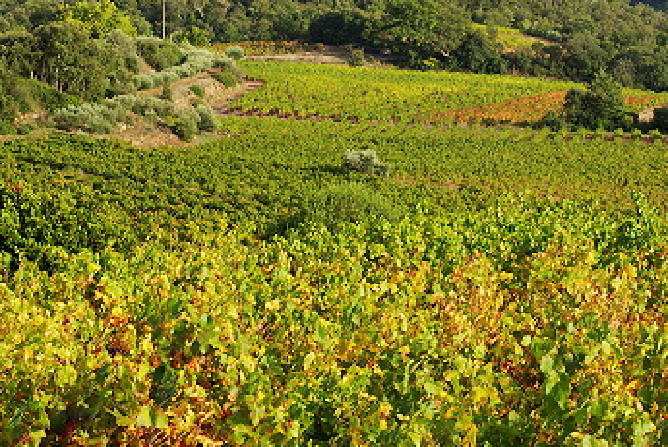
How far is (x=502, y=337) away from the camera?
9990mm

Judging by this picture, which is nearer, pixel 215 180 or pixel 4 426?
pixel 4 426

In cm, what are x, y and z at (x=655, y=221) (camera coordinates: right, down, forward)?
(617, -4, 1883)

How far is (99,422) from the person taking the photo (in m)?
7.49

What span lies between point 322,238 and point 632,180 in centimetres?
3999

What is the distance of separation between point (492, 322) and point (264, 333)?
2606 millimetres

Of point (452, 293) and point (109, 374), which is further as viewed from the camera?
point (452, 293)

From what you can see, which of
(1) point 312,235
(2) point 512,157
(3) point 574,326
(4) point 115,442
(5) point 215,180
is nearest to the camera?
(4) point 115,442

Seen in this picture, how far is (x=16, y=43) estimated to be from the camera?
70.2 m

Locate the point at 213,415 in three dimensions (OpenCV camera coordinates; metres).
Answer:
(-0.90, 1.44, 7.59)

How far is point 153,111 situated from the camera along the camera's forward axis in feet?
218

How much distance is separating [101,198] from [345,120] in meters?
39.0

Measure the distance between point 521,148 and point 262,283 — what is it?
55078mm

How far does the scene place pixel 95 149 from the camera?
54269mm

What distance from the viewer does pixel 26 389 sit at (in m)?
8.57

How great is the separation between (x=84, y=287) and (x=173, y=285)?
4.85 feet

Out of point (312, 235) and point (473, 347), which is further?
point (312, 235)

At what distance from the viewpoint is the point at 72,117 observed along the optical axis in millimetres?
61951

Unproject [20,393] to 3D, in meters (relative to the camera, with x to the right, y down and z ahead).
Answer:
(-2.62, 1.43, 8.58)

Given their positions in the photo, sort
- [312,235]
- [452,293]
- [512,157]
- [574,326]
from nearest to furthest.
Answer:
[574,326] < [452,293] < [312,235] < [512,157]

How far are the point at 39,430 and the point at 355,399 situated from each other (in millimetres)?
2465

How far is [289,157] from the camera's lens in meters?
59.1

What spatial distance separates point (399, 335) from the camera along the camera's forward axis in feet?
30.9
